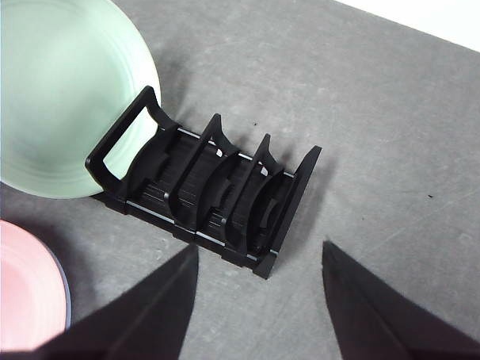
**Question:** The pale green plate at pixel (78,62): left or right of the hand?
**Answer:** left

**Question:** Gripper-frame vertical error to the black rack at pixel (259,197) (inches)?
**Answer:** down: 3.5

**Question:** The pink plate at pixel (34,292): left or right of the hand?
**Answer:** left

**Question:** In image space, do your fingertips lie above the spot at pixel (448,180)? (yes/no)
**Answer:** no

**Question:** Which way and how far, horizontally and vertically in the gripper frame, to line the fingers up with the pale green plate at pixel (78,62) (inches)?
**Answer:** left: 7.1, then up: 1.6

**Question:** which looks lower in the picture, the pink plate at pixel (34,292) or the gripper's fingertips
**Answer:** the pink plate at pixel (34,292)

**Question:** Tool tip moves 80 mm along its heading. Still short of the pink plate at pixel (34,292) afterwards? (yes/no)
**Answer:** yes

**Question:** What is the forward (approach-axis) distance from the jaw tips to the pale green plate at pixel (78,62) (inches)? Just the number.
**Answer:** 10.5

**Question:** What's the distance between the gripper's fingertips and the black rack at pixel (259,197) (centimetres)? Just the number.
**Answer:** 24.7

